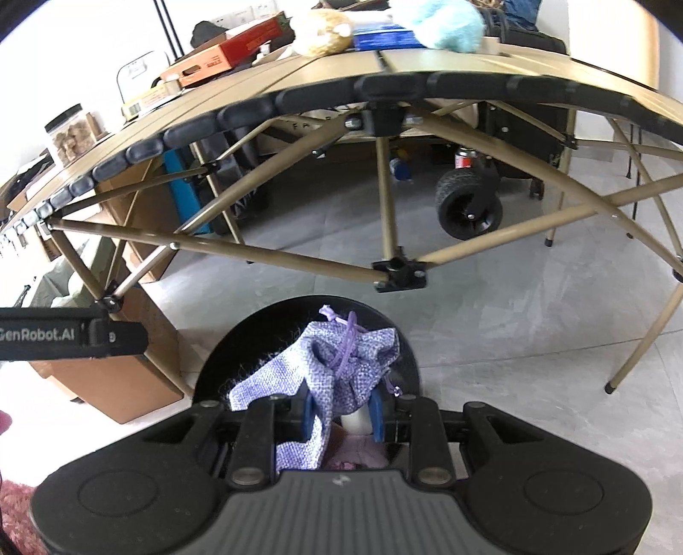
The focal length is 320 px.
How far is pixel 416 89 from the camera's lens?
97 millimetres

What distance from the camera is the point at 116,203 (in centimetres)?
70.1

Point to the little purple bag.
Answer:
[342, 367]

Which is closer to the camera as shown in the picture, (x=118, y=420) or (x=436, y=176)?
(x=118, y=420)

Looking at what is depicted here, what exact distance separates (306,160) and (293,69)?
1.186 m

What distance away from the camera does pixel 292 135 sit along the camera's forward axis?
2.228ft

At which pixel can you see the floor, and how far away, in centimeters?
(491, 308), 61.4 centimeters

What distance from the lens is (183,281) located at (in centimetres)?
87.4

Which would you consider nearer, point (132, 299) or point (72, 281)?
point (72, 281)

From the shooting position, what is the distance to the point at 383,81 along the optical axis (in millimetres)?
97

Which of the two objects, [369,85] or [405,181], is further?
[405,181]

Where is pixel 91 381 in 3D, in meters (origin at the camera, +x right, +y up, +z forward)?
(-0.487, -0.144, 0.458)

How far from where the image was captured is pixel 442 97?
3.84 inches

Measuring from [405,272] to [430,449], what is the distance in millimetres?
226

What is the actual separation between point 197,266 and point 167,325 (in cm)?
27.8

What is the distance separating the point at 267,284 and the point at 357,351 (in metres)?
0.694

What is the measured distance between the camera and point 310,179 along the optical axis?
114.5 cm

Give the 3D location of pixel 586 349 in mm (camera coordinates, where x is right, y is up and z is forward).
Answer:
(490, -85, 497)

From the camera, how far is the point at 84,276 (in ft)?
1.053
